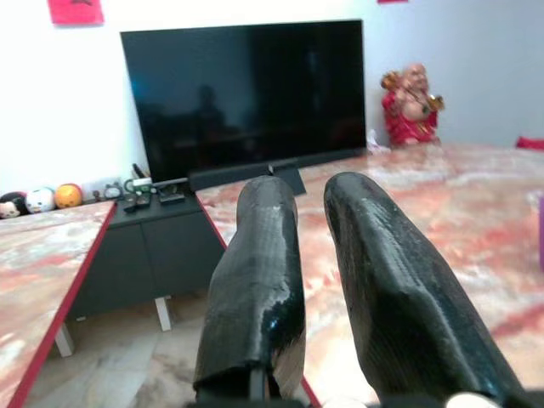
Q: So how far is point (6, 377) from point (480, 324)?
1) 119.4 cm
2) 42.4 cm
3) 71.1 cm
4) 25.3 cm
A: 2
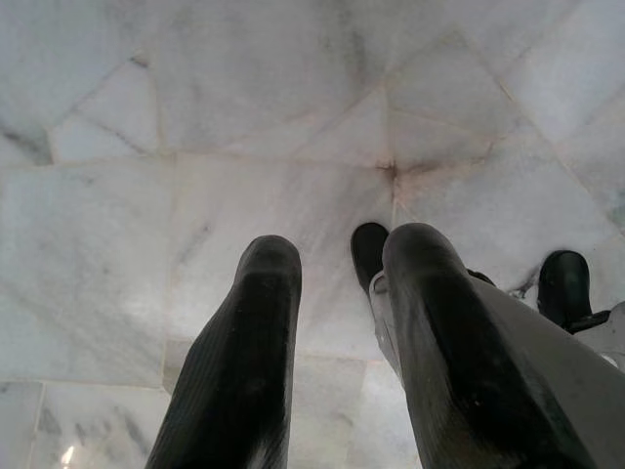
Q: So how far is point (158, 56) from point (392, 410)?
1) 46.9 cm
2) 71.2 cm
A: 2
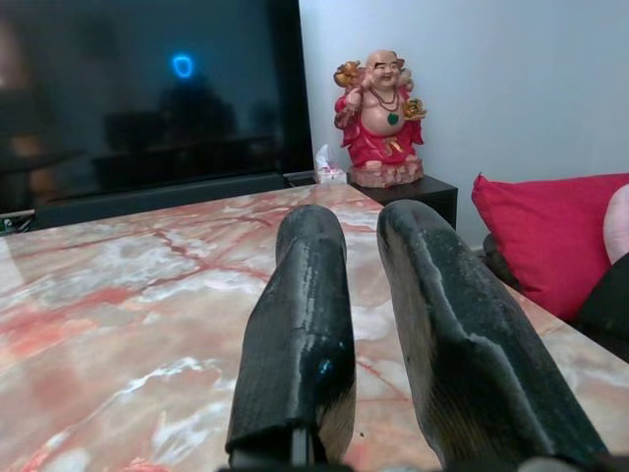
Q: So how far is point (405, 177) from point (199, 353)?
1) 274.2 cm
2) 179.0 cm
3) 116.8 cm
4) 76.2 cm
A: 3
